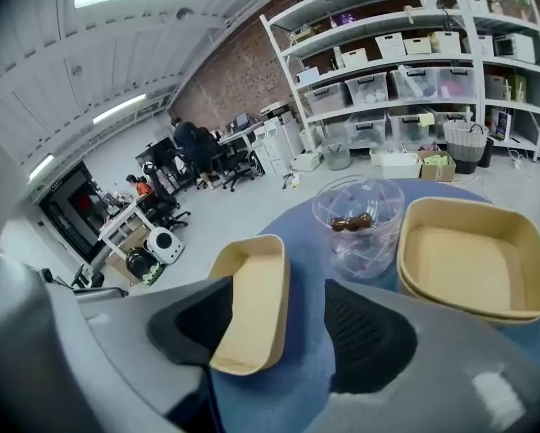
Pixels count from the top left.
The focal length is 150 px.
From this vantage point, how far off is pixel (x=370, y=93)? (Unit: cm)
102.6 cm.
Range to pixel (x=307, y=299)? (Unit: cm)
17.1 cm.
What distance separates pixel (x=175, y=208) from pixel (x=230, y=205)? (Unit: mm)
2019 mm.
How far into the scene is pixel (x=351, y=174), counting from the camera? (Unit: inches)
54.7 in.
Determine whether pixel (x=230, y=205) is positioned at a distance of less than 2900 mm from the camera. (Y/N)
Y.
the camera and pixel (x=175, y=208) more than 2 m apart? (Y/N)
Y.
